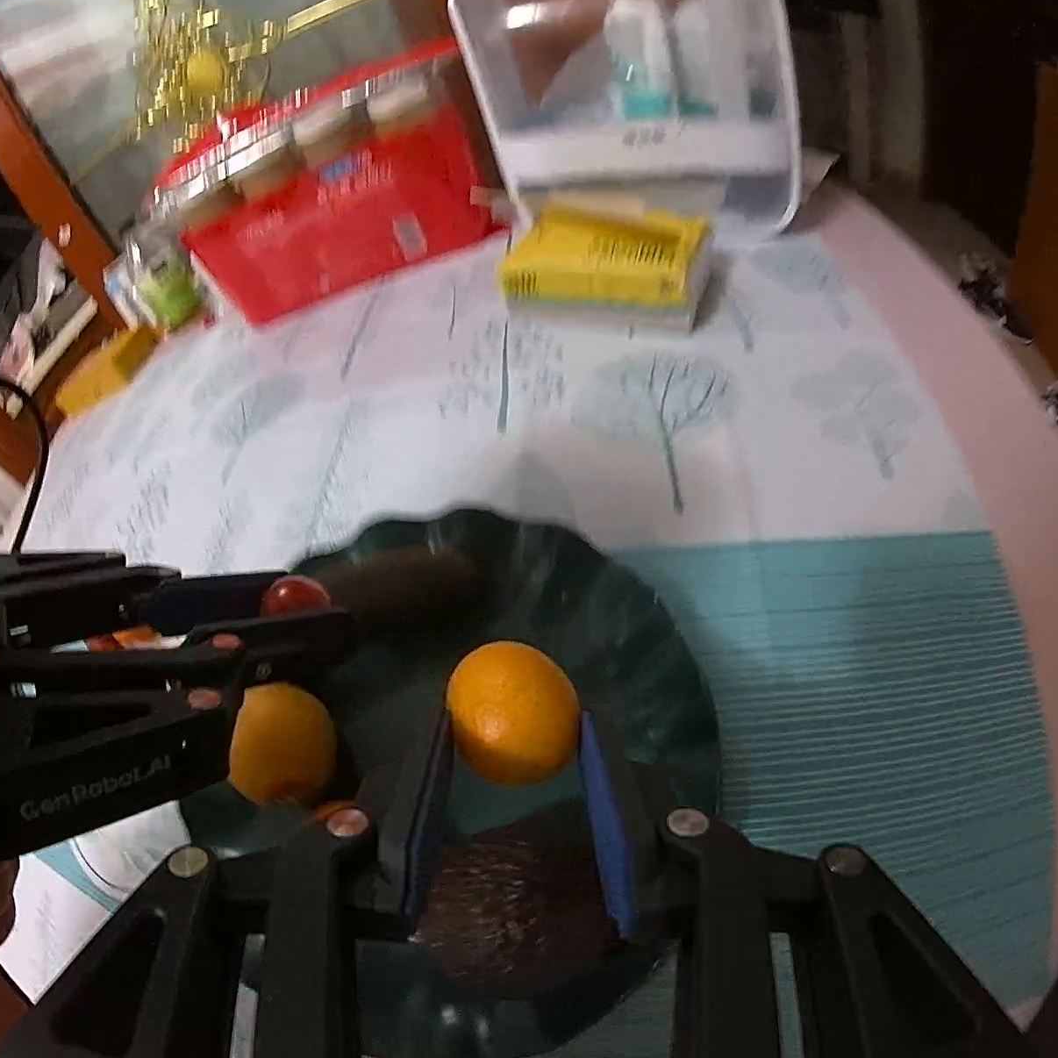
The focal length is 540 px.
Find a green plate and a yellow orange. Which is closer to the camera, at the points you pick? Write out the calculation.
Green plate: pixel (558, 596), depth ≈ 22.3 cm
Yellow orange: pixel (514, 711), depth ≈ 11.3 cm
Depths: 11.3 < 22.3
Closer: yellow orange
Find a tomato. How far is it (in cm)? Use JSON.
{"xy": [295, 592], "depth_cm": 16.5}
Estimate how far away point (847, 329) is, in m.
0.281
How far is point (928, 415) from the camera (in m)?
0.233
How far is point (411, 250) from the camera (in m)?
0.438
